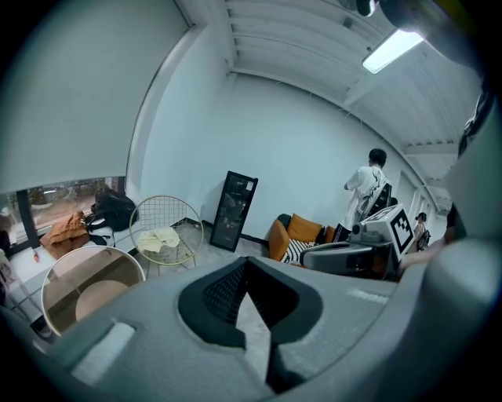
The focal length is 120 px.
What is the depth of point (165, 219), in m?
1.34
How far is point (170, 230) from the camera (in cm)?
82.9
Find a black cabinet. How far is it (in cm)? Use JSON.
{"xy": [235, 210], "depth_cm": 146.9}
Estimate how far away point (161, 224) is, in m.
1.28
